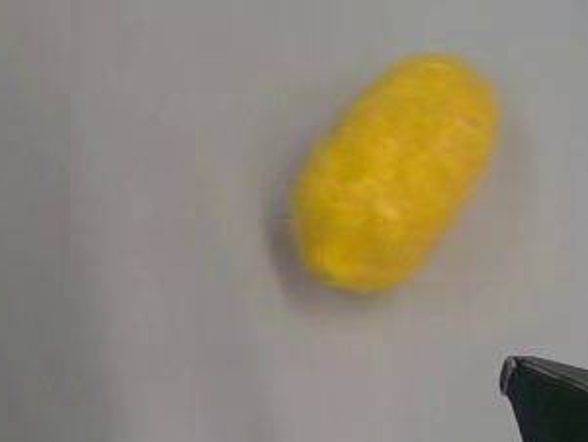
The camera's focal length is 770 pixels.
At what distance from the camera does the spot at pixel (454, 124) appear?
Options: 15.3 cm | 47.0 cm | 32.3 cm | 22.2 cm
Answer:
22.2 cm
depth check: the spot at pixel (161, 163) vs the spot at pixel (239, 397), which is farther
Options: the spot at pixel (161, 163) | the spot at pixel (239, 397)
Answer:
the spot at pixel (161, 163)
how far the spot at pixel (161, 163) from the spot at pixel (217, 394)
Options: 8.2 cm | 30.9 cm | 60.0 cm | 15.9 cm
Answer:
8.2 cm
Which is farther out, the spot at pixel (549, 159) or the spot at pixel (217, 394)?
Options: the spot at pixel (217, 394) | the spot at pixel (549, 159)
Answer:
the spot at pixel (549, 159)
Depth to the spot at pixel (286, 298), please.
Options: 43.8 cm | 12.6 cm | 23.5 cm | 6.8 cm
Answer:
23.5 cm
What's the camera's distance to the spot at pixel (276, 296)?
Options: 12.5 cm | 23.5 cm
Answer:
23.5 cm
